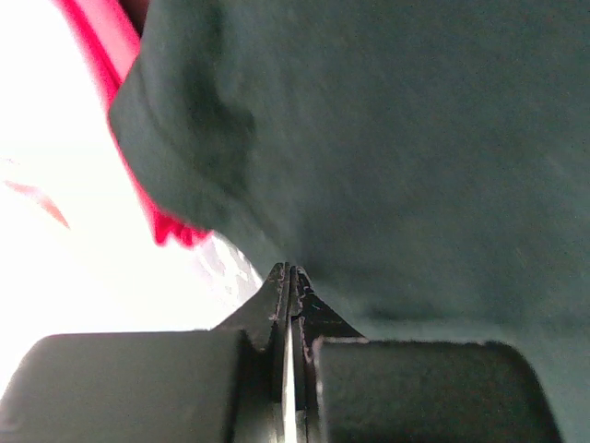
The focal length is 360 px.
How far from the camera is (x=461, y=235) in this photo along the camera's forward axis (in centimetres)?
10.7

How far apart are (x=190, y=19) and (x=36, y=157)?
0.190 m

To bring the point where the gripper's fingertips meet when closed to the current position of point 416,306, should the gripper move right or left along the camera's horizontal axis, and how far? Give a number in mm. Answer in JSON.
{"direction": "right", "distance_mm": 46}

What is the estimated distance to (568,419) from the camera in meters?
0.117

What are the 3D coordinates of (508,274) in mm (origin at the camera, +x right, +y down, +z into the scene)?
(62, 15, 105)

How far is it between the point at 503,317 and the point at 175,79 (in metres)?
0.133

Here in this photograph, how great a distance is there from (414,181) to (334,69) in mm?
39

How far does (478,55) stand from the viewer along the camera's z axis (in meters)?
0.078

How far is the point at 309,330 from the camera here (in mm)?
79

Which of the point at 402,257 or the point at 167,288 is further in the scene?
the point at 167,288

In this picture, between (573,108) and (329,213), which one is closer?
(573,108)

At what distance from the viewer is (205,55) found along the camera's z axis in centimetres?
11.5

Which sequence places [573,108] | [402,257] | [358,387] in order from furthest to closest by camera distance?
[402,257]
[573,108]
[358,387]

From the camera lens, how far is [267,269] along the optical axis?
16.2cm

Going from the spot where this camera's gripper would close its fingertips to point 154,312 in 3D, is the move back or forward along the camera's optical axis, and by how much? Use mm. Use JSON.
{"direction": "forward", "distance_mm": 206}

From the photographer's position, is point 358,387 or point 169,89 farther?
point 169,89

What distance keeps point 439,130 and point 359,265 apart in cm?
5.9

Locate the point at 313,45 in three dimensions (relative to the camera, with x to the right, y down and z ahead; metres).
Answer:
(0.005, -0.048, 0.097)

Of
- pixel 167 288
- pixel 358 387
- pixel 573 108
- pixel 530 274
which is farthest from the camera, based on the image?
pixel 167 288

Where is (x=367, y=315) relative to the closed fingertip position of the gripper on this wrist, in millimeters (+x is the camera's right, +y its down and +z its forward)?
(31, 17, -3)

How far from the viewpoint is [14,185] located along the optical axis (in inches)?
10.88

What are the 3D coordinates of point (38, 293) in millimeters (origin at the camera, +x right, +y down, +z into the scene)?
(-222, 59, 305)

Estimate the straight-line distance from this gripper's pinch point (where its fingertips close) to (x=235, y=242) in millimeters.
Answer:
30

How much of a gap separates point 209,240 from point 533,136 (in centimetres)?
16.6

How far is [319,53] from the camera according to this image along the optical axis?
97 millimetres

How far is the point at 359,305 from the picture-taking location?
146mm

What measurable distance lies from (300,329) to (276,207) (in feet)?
0.215
